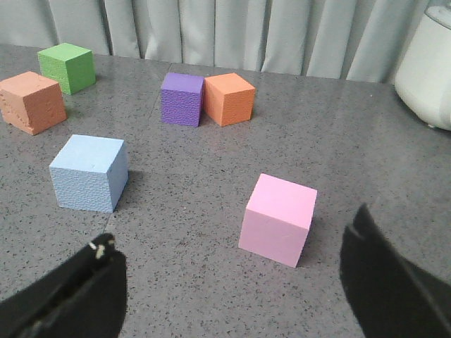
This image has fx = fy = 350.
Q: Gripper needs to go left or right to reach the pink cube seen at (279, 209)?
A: right
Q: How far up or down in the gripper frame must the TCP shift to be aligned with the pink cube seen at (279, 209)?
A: down by 9.1 centimetres
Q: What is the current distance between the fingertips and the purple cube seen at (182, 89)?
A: 43.2 centimetres
